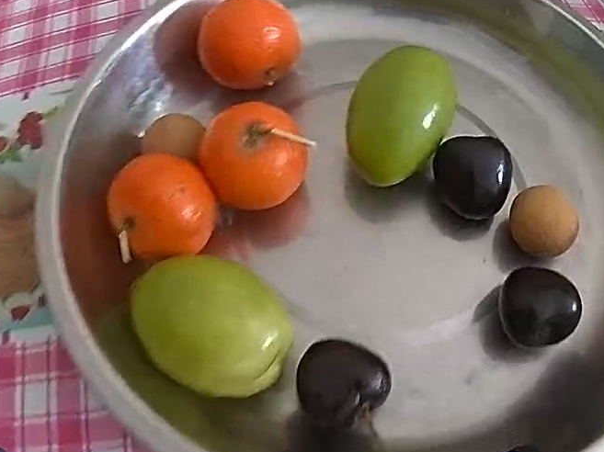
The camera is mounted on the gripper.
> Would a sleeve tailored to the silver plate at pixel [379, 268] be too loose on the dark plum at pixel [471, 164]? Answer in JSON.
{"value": "yes"}
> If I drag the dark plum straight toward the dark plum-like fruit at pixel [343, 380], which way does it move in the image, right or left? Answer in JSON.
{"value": "left"}
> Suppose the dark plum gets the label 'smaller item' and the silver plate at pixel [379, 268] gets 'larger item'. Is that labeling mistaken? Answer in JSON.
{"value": "no"}
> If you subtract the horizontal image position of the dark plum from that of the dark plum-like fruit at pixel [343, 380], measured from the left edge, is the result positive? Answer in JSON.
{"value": "no"}
